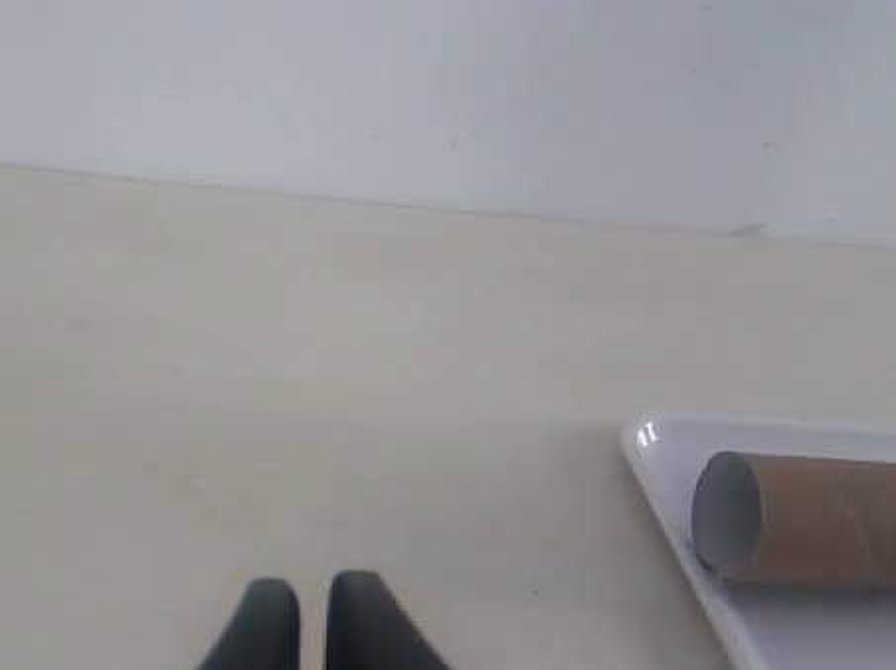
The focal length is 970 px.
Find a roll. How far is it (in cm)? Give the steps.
Location: (776, 518)
Endpoints: (818, 585), (824, 458)
Span in pixels = √((824 − 818)² + (585 − 458)²) = 127 px
True span ≈ 4.7 cm
Distance from the camera = focal length × true span ÷ span in pixels = 970 × 4.7 ÷ 127 = 35.9 cm
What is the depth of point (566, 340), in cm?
53.7
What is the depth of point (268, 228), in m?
0.618
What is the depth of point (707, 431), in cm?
46.5
